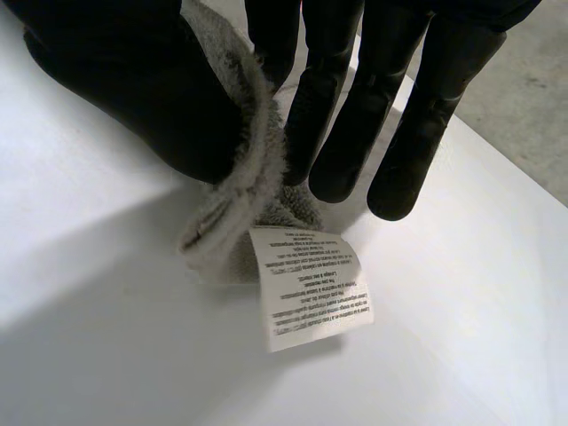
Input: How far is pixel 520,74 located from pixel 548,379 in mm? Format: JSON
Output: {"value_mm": 506}
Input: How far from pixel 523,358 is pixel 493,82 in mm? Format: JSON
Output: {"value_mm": 505}
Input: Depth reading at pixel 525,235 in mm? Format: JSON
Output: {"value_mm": 361}
